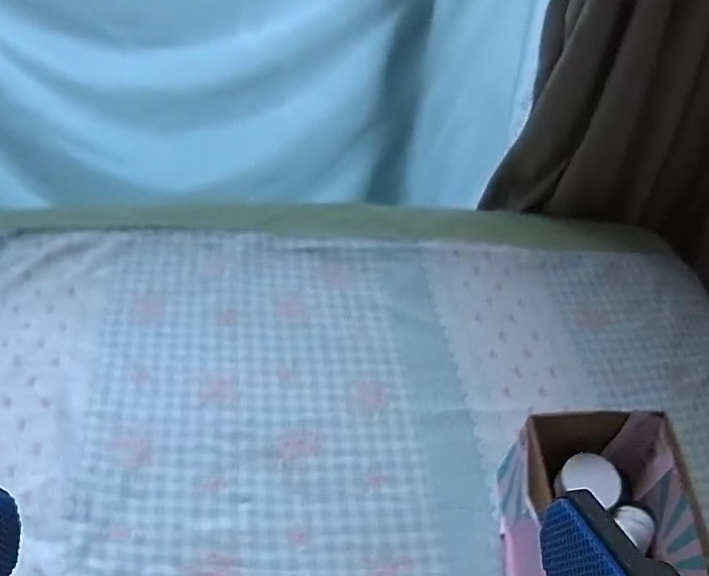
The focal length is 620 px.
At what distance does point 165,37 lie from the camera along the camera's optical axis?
3.132 ft

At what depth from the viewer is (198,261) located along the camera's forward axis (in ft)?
2.719

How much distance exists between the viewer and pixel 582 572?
0.326ft

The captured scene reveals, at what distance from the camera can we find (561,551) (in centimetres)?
10.9

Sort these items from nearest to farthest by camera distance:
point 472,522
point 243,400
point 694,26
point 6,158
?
point 472,522 → point 243,400 → point 694,26 → point 6,158

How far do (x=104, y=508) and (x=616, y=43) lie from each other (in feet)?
3.114

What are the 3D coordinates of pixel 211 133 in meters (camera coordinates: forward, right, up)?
(1.081, -0.253, 0.281)

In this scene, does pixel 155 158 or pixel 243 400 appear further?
pixel 155 158

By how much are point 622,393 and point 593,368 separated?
2.10 inches

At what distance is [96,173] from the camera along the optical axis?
1086 mm

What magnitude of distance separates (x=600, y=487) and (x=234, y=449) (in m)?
0.389

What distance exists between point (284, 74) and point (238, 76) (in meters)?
0.080

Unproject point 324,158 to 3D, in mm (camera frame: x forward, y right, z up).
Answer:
(1155, -54, 243)

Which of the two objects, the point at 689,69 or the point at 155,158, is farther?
the point at 155,158

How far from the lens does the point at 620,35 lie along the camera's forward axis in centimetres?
85.7

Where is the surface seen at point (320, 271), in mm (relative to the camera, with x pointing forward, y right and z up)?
(848, -46, 22)

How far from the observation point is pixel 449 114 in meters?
1.133

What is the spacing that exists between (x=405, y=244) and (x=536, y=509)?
1.542 feet

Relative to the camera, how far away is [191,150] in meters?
1.095

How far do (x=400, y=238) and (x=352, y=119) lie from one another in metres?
0.306

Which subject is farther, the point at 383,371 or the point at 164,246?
the point at 164,246

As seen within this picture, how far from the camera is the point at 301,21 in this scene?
3.206 ft

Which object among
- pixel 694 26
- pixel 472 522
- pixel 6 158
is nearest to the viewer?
pixel 472 522
